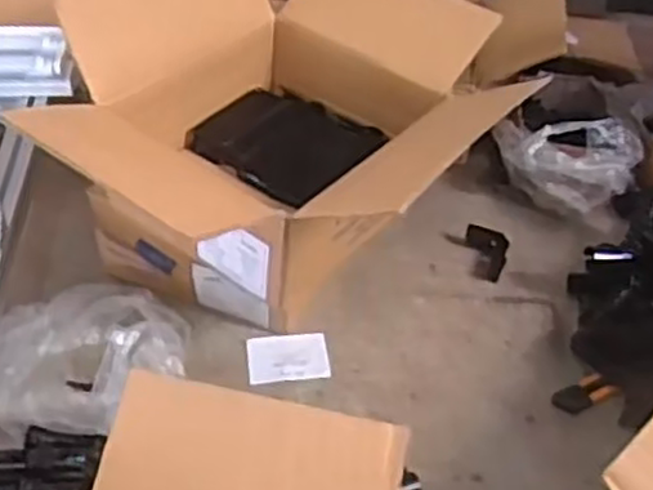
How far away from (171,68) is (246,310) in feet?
1.004

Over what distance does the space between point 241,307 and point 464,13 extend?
18.56 inches

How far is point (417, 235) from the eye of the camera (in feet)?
4.108

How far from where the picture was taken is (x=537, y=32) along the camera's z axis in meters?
1.321

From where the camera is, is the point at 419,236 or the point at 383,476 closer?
the point at 383,476

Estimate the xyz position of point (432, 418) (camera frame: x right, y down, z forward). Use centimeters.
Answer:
(12.1, 19.9, 102.0)

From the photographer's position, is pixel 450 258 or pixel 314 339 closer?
pixel 314 339

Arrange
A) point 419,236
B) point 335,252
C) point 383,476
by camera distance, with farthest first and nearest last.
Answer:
point 419,236 > point 335,252 > point 383,476

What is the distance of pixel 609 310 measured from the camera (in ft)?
3.492

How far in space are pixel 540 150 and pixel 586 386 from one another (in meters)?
0.362

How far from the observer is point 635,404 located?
3.298 feet

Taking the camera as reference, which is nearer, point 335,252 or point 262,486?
point 262,486

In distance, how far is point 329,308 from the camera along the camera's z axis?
3.654 ft

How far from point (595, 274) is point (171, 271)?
53.8 cm

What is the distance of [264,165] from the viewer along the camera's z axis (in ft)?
3.755

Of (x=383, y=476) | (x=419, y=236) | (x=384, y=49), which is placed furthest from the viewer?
(x=419, y=236)

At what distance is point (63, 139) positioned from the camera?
34.01 inches

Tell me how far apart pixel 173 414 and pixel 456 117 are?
1.434 feet

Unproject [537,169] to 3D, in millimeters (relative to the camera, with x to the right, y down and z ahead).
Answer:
(302, -108, 1252)

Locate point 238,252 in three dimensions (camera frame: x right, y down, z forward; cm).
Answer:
(-9.1, 0.7, 92.7)

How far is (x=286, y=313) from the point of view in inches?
42.51

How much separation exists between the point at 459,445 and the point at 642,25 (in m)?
1.165

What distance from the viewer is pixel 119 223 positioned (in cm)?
108.0
